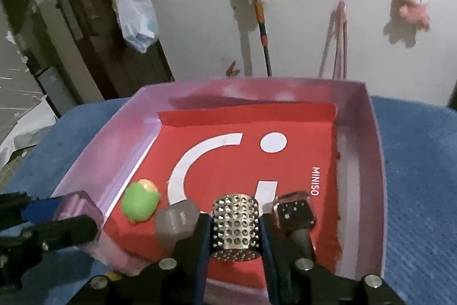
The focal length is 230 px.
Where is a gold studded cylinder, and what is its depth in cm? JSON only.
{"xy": [234, 212], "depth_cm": 11.5}
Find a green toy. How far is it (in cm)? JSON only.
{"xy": [142, 197], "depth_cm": 22.7}
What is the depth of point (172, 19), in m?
1.140
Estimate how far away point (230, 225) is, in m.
0.112
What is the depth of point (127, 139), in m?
0.314
